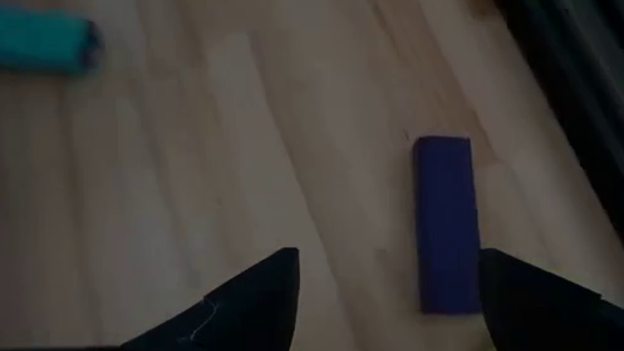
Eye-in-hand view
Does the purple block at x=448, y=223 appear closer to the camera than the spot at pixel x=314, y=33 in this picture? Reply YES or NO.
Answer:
YES
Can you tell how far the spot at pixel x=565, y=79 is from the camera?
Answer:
185mm
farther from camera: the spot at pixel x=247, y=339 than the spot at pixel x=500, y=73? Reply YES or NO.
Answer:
NO
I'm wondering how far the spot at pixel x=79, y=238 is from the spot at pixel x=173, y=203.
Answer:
40mm
